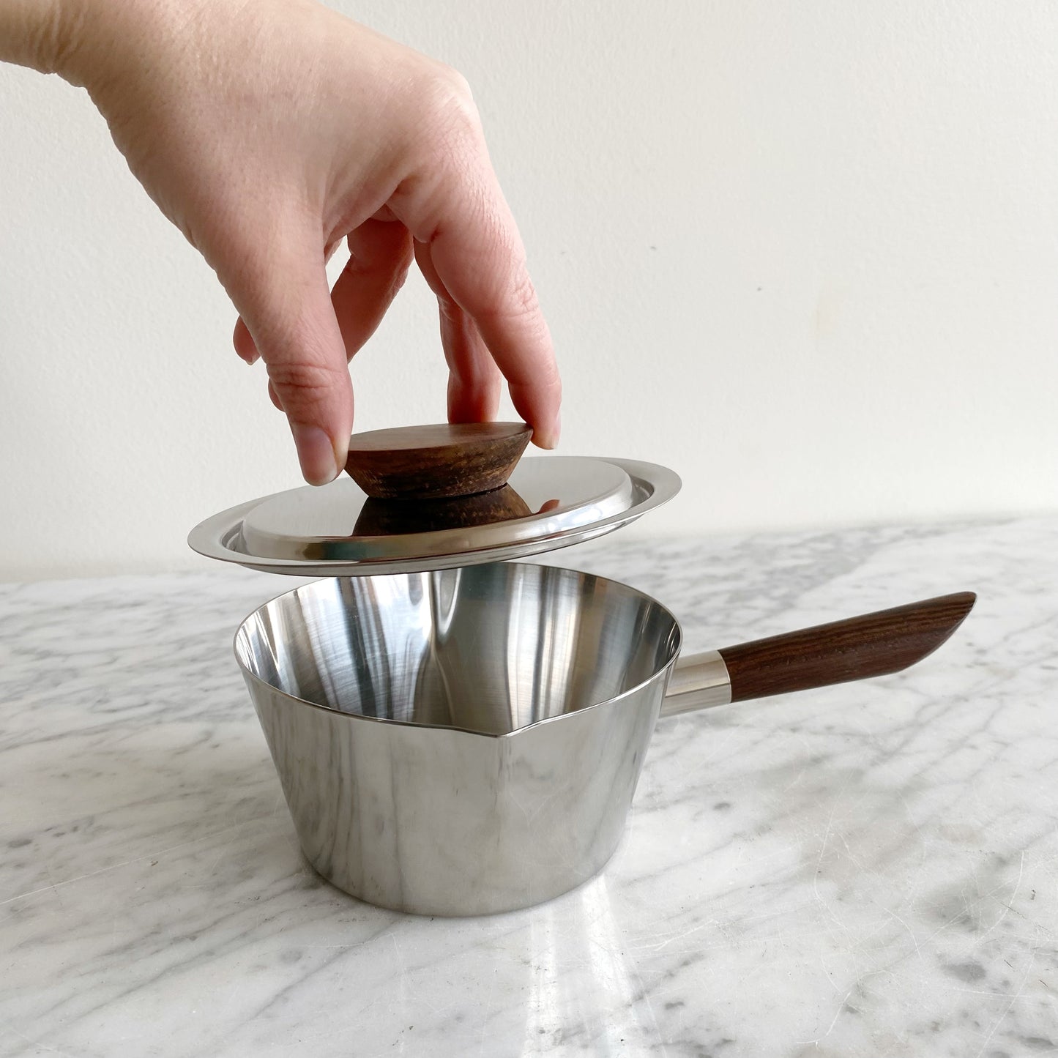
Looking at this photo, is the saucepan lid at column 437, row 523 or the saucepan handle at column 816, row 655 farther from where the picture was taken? The saucepan handle is further away.
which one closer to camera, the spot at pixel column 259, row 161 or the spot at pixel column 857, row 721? The spot at pixel column 259, row 161, by the look of it.
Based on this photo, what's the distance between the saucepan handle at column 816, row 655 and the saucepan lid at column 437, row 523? Looks like 0.150 meters.
